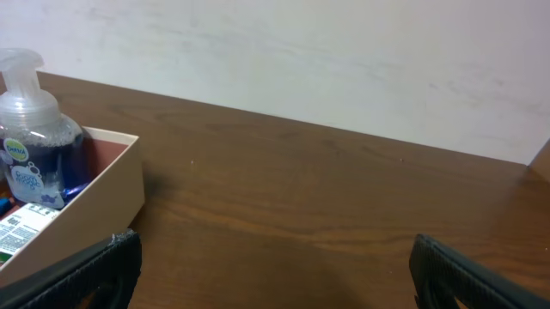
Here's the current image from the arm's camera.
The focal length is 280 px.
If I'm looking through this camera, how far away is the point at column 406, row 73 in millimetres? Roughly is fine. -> ~535 mm.
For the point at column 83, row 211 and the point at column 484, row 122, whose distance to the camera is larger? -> The point at column 484, row 122.
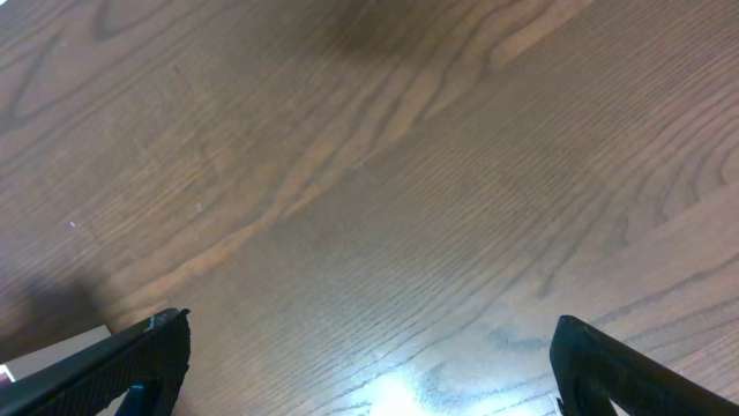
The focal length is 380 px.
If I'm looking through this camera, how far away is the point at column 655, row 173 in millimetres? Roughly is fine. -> ~303 mm.
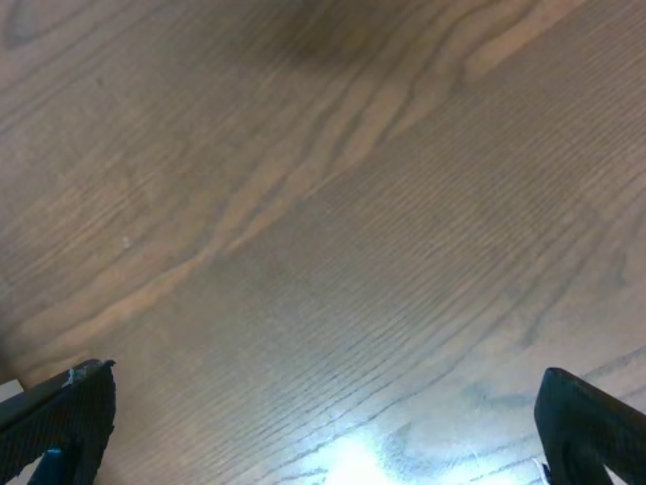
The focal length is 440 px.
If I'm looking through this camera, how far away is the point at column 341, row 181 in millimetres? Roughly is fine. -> ~330 mm.
